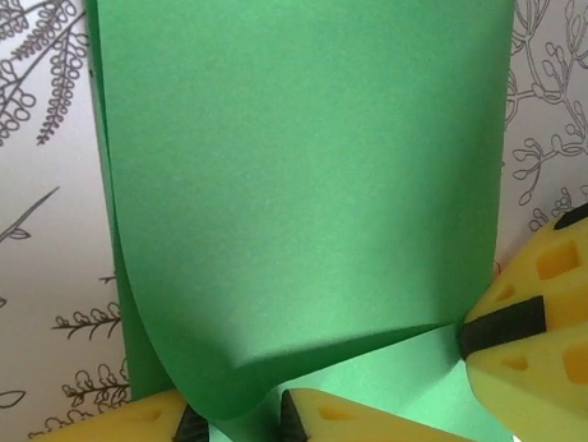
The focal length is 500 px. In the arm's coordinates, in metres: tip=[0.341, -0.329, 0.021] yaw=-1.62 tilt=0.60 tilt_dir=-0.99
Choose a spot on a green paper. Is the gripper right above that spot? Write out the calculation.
Green paper: at (306, 70)
Spot straight below the gripper: (236, 405)
Gap right in the picture ~ 0.015 m
Gap up in the picture ~ 0.064 m
Picture right, in the arm's axes = (cos(yaw), sin(yaw)) = (cos(-1.62), sin(-1.62)) = (-0.049, -0.999)
Picture up, in the arm's axes = (-sin(yaw), cos(yaw)) = (0.999, -0.049)
Move = gap right * picture right + gap up * picture up = 0.015 * (-0.049, -0.999) + 0.064 * (0.999, -0.049) = (0.063, -0.018) m
New position = tip + move = (0.341, -0.329) + (0.063, -0.018) = (0.404, -0.347) m
Length of the move = sqrt(0.063**2 + (-0.018)**2) = 0.066 m
Lined up (within 0.02 m)? 0.066 >= 0.02, so no
